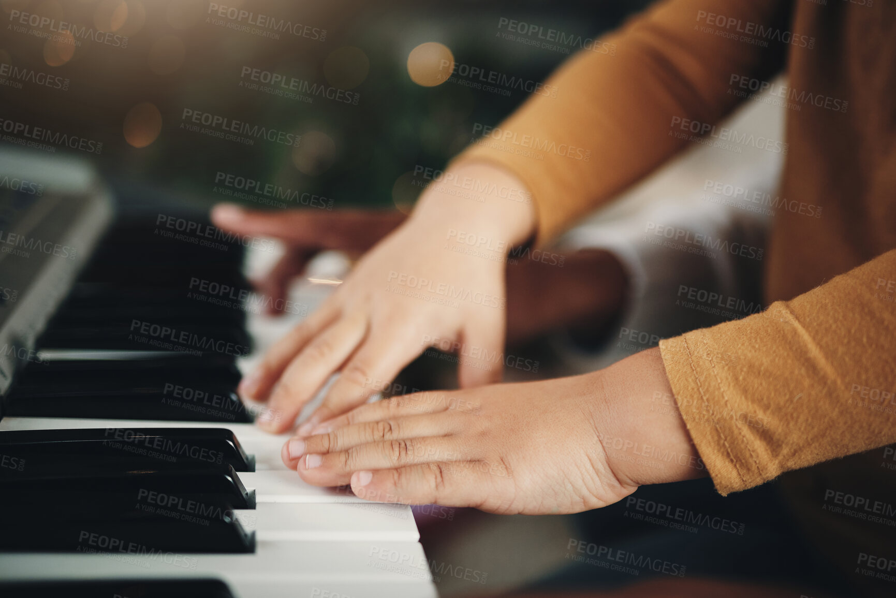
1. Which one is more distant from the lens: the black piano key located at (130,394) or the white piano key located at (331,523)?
The black piano key lies farther out.
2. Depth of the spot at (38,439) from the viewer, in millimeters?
Estimated at 207 mm.
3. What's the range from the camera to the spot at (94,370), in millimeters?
Looks like 243 mm.
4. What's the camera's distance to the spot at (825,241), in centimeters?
Around 30.0 cm.
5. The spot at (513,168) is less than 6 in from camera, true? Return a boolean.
false
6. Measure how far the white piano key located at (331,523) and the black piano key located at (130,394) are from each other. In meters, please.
Somewhere around 0.087 m.
